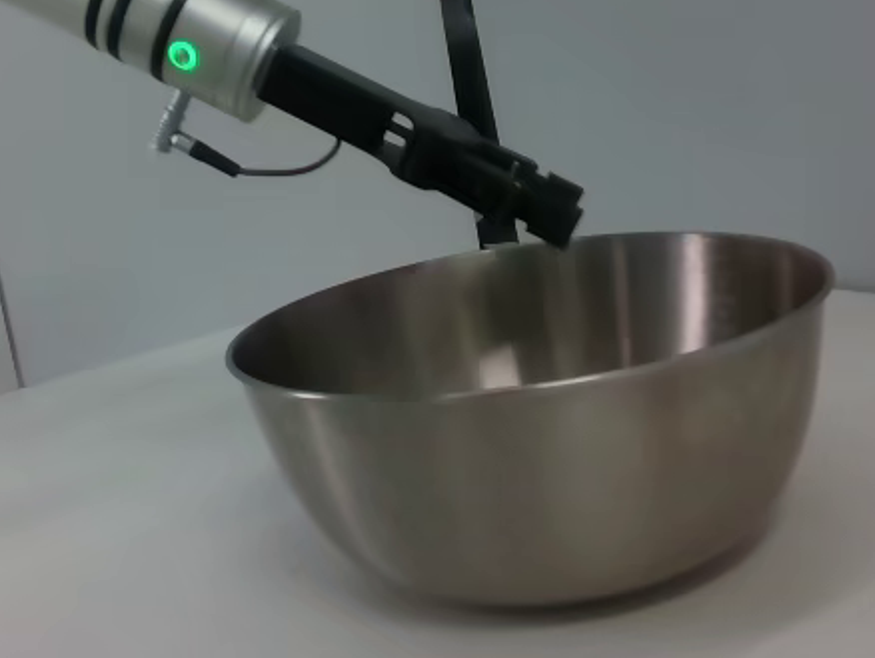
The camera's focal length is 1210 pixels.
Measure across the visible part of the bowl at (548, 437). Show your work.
Physical size ≈ 18.6 cm
Edge pixels: (276, 455), (814, 392)
Apparent size = √((814 - 276)² + (455 - 392)²) = 542 px
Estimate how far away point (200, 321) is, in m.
0.915
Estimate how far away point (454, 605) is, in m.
0.430
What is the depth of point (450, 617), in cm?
42.2
